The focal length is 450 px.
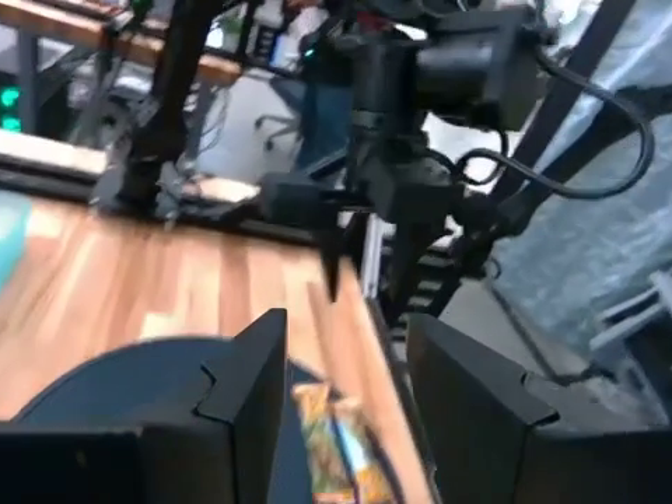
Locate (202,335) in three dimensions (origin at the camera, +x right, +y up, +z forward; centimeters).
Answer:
(-17.0, -10.5, 56.6)

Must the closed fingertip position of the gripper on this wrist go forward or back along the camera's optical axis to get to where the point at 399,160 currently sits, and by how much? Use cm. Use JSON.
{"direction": "forward", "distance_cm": 22.9}

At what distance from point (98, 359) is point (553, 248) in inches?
113.37

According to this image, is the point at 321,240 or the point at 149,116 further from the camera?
the point at 149,116

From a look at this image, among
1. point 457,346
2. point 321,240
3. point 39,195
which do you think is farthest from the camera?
point 39,195

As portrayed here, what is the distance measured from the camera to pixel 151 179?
0.69m

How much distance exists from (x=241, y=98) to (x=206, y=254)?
3492mm

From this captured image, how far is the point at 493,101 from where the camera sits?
28.1cm

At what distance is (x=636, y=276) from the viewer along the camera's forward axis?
230.6cm

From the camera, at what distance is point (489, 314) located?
2889 mm

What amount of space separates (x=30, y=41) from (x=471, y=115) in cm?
191.2

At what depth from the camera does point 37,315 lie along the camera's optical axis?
0.50 m

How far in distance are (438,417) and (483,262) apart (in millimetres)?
893

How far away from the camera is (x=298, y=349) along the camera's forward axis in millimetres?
604

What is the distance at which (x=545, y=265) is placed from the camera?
114.36 inches

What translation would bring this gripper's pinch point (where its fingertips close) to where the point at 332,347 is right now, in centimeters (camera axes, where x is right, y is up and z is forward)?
(-1.1, -11.3, 52.0)

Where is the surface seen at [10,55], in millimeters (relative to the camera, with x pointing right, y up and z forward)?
(-1615, 977, 2158)

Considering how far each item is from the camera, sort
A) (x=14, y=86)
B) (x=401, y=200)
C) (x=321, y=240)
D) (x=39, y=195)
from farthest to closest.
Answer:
(x=14, y=86)
(x=39, y=195)
(x=321, y=240)
(x=401, y=200)

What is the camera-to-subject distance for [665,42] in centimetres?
216.1

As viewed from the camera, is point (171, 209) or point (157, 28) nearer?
point (171, 209)

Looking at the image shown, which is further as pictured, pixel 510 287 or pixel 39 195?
pixel 510 287

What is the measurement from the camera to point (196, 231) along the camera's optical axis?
74.2 cm

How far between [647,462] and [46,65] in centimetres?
224.9

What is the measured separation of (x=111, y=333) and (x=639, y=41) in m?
2.73

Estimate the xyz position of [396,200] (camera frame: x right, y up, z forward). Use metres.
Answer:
(0.041, 0.035, 0.315)

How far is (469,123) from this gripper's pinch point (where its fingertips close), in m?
0.23

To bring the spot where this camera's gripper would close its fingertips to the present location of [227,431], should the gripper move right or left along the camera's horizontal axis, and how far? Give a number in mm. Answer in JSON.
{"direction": "left", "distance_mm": 19}
